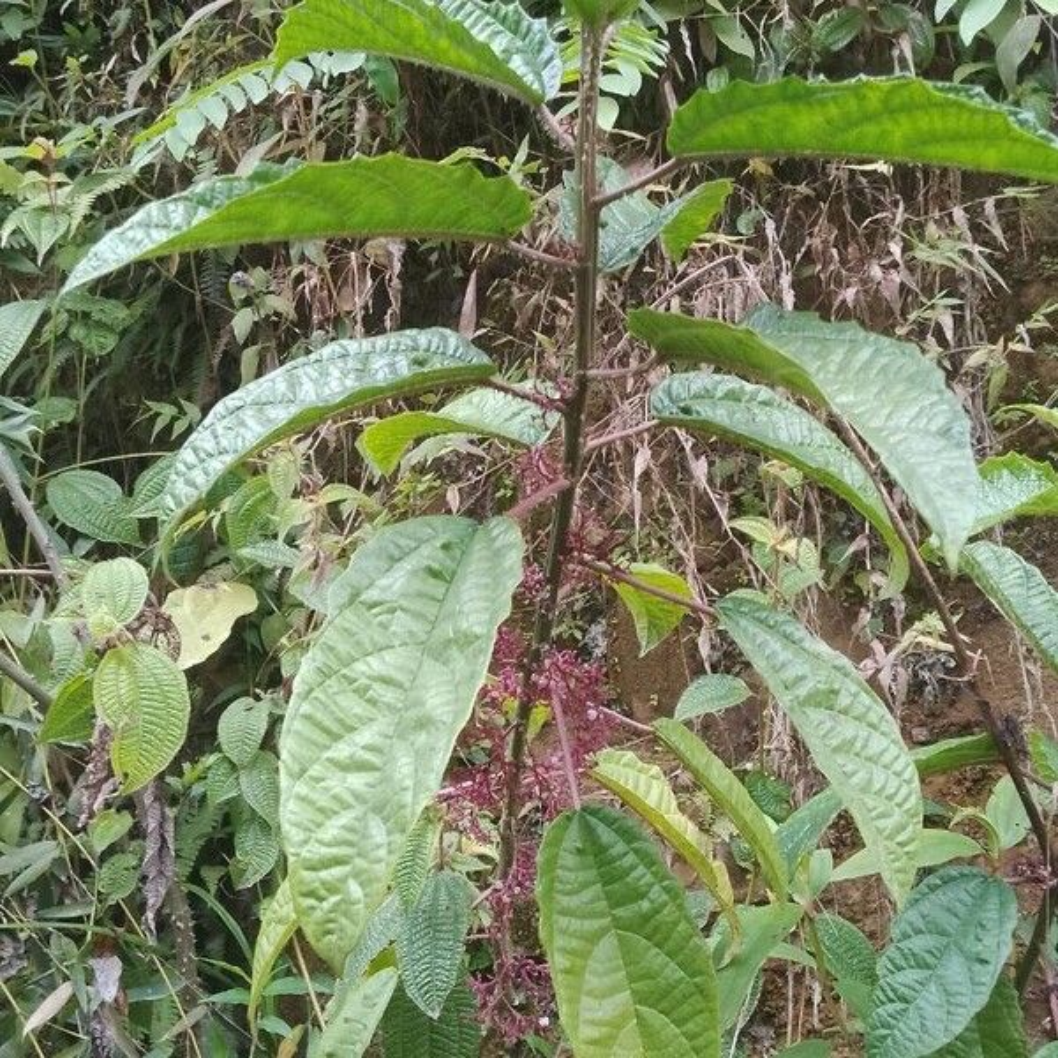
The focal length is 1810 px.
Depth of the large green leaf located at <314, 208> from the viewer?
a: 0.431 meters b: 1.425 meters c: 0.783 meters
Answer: c
